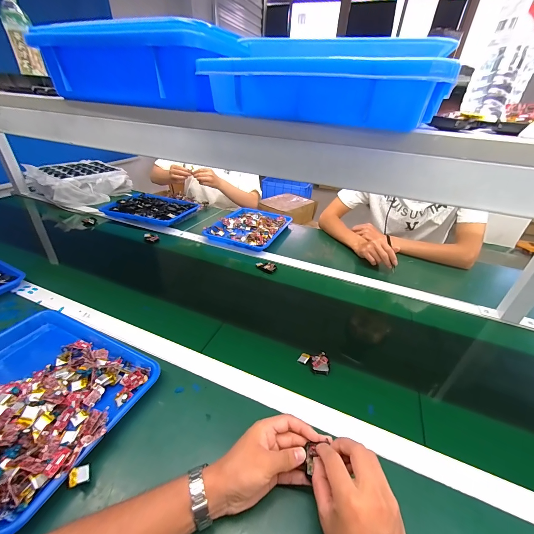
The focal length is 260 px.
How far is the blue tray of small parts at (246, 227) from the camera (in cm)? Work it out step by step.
Opposite edges: (202, 233), (291, 217)
True size ≈ 35.0 cm
Apparent size = sqrt((291 - 202)^2 + (233 - 217)^2) = 90 px
Depth = focal length * true size / apparent size = 260 * 35.0 / 90 = 101.1 cm
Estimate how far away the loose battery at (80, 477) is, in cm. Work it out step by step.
Opposite edges: (88, 463), (68, 487)
True size ≈ 4.0 cm
Apparent size = sqrt((88 - 68)^2 + (487 - 463)^2) = 31 px
Depth = focal length * true size / apparent size = 260 * 4.0 / 31 = 33.5 cm
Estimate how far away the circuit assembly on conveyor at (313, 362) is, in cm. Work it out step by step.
Opposite edges: (297, 359), (330, 365)
True size ≈ 6.6 cm
Apparent size = sqrt((330 - 297)^2 + (365 - 359)^2) = 34 px
Depth = focal length * true size / apparent size = 260 * 6.6 / 34 = 50.5 cm
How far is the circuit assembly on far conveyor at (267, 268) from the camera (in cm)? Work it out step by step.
Opposite edges: (255, 264), (276, 270)
True size ≈ 6.7 cm
Apparent size = sqrt((276 - 255)^2 + (270 - 264)^2) = 22 px
Depth = focal length * true size / apparent size = 260 * 6.7 / 22 = 79.2 cm
